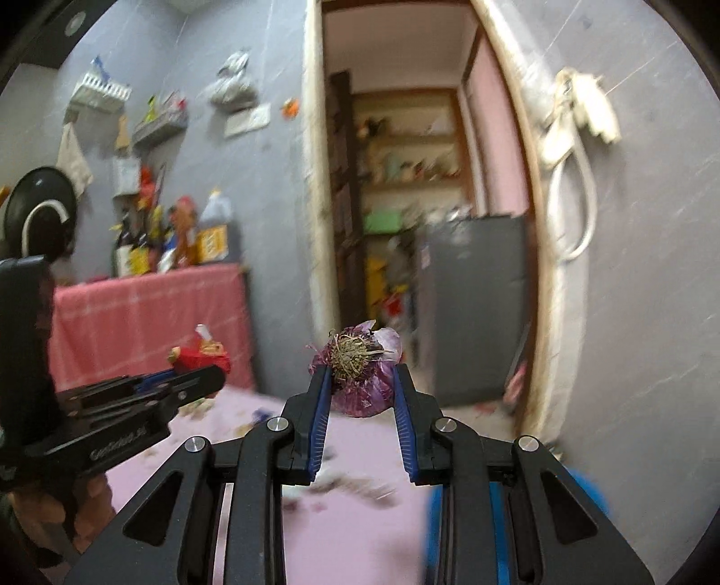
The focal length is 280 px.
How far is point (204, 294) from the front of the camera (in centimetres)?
58.8

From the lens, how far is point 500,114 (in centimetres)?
109.4

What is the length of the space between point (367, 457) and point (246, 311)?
0.652m

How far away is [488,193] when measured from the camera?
5.302 ft

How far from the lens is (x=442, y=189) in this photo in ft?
6.220

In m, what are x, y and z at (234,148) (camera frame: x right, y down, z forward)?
(-0.406, -0.503, 0.755)

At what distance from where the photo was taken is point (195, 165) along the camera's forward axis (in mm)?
788

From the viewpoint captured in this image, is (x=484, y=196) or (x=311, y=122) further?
(x=484, y=196)

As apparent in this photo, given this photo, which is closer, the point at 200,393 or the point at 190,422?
the point at 200,393

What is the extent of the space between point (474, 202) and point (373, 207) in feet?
2.446

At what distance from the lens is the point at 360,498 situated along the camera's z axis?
249 millimetres

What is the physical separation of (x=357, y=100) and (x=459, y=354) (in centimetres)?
197.6

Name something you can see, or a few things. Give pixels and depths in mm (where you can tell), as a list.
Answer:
- cloth (360, 486): 269 mm
- wrapper (203, 356): 148 mm
- blue bucket (499, 533)
- purple onion scrap (360, 369): 116 mm

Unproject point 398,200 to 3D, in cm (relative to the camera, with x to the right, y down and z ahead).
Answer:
(31.1, -74.1, 195.1)

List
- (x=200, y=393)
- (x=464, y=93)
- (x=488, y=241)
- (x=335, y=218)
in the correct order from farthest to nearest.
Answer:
(x=464, y=93)
(x=488, y=241)
(x=335, y=218)
(x=200, y=393)

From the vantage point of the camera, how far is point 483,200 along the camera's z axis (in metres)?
1.705

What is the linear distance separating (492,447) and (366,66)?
246.3cm

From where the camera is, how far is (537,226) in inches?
27.93
